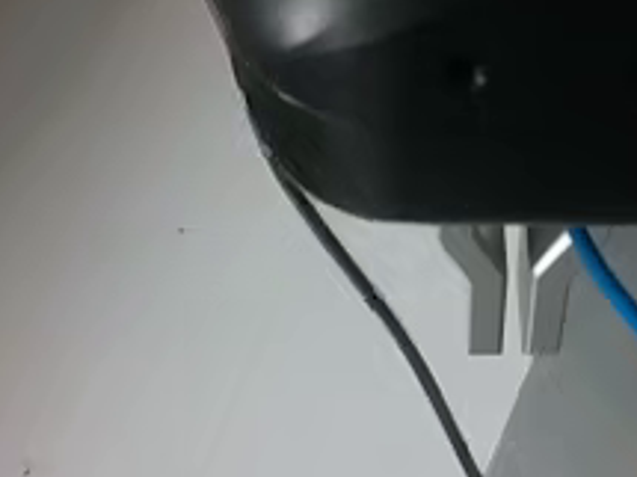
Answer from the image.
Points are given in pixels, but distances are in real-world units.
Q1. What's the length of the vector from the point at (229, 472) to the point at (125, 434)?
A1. 18 cm

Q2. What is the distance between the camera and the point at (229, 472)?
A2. 112 cm

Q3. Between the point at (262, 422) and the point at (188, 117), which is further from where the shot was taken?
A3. the point at (188, 117)

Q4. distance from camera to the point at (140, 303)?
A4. 135 cm

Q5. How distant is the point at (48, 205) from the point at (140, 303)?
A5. 33 cm

